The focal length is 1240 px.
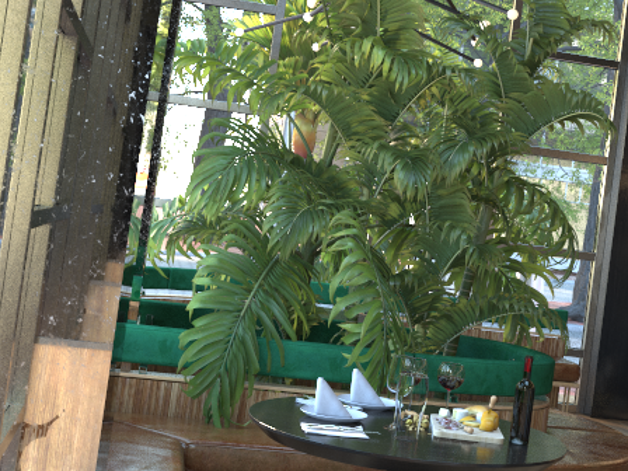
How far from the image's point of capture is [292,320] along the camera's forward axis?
668cm

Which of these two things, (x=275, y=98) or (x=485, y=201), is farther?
(x=485, y=201)

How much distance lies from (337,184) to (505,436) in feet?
7.05

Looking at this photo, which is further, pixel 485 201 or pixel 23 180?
pixel 485 201

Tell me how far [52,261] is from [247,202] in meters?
4.04

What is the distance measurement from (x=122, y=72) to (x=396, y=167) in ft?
13.1

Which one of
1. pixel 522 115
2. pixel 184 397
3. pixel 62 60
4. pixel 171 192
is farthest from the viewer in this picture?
pixel 171 192

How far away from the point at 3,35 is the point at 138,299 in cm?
406

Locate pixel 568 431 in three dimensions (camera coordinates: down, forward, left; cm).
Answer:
(101, 638, -131)

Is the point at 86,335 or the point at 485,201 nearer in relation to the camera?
the point at 86,335

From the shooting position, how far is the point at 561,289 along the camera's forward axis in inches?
406

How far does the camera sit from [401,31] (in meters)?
6.30

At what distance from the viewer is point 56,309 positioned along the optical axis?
1691 millimetres

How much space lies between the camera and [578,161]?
10269mm

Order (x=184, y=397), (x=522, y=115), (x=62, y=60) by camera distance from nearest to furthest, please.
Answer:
1. (x=62, y=60)
2. (x=184, y=397)
3. (x=522, y=115)

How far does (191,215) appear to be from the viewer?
7.05 m

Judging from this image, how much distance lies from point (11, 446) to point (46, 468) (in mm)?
54

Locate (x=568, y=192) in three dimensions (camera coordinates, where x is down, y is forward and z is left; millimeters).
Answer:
(-355, 10268, -2127)

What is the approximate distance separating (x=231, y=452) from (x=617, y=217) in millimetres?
5785

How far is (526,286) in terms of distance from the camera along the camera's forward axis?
7043mm

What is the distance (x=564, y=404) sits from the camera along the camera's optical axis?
9722mm

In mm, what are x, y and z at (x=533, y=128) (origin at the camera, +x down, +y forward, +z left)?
(-559, 6402, -1143)

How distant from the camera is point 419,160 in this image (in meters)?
6.11
